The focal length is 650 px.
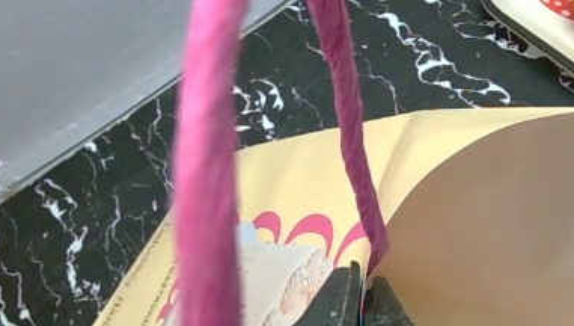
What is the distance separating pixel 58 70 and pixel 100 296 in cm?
17.5

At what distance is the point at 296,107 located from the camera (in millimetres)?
484

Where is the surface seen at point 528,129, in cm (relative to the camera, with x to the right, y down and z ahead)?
(5.9, -0.8, 15.3)

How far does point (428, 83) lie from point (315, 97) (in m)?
0.083

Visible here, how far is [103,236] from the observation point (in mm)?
480

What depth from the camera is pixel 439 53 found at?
0.469 metres

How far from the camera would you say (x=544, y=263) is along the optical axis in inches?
6.65

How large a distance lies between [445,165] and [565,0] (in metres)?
0.364

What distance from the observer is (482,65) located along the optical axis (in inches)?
17.78

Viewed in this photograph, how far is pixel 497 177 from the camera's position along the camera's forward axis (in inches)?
6.09

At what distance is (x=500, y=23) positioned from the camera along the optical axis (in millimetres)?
445

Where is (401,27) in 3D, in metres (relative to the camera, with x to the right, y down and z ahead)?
(0.088, -0.101, 0.493)

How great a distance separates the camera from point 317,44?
1.675 ft

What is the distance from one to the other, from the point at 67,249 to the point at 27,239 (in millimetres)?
38

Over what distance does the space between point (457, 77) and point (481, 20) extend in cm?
5.4

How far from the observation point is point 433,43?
0.475 metres

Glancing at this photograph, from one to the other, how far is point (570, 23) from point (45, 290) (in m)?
0.411

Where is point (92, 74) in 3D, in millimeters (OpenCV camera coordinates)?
(-146, -67, 528)
